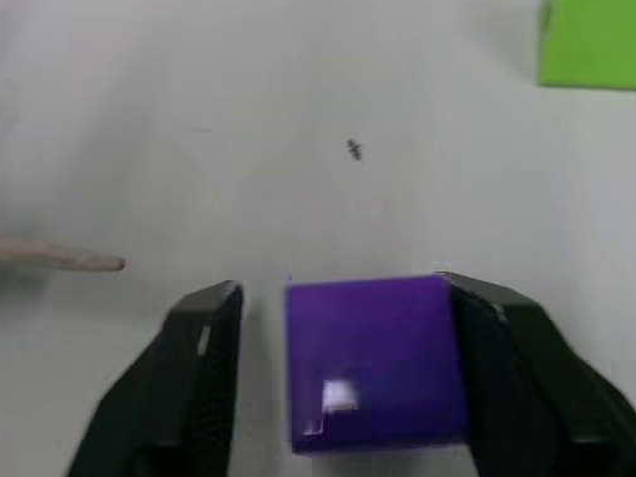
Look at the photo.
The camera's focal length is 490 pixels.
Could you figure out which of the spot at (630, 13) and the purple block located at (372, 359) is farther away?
The spot at (630, 13).
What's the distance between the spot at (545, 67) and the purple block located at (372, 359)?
9.8 centimetres.
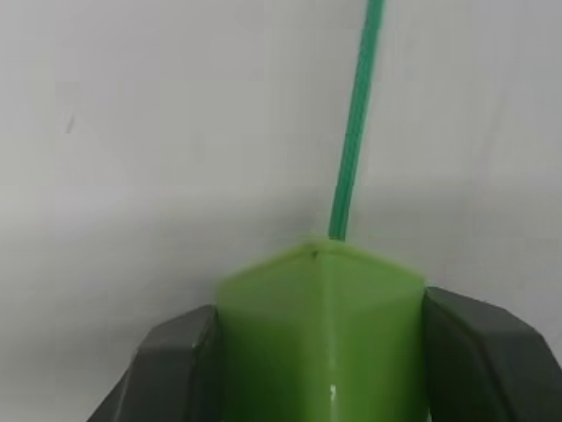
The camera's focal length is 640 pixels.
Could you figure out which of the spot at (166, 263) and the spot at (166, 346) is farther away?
The spot at (166, 263).
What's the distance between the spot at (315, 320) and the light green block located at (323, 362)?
0.5 centimetres.
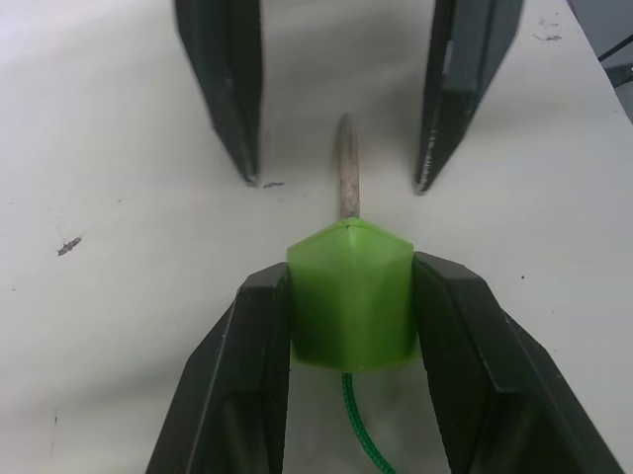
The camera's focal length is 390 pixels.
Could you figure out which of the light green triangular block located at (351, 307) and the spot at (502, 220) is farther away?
The spot at (502, 220).
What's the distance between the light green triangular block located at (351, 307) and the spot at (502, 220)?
5.0 centimetres.
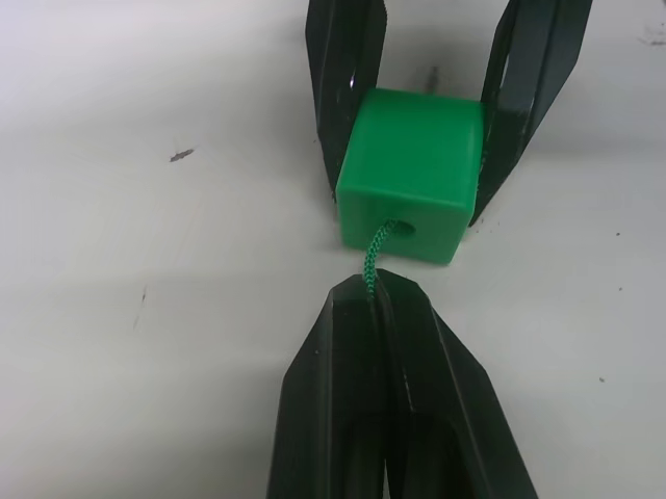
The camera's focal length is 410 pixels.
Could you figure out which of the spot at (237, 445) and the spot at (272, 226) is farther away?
The spot at (272, 226).
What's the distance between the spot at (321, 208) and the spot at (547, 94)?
5.9 centimetres.
